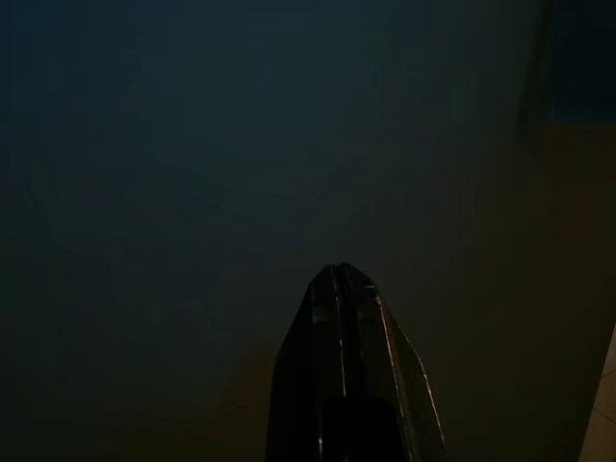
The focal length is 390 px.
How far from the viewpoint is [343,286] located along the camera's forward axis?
93 millimetres

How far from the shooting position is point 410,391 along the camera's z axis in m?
0.067

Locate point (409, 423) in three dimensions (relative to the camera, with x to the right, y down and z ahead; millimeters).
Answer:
(17, 32, 64)

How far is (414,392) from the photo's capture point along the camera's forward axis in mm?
68

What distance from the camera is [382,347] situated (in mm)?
74

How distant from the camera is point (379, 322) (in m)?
0.079

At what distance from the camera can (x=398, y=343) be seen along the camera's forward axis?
7.6 cm

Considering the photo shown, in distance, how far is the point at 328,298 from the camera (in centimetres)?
8.9

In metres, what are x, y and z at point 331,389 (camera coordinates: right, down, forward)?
(0.004, 0.029, 0.071)

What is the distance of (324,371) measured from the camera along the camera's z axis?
2.92 inches

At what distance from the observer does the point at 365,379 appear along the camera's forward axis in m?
0.071
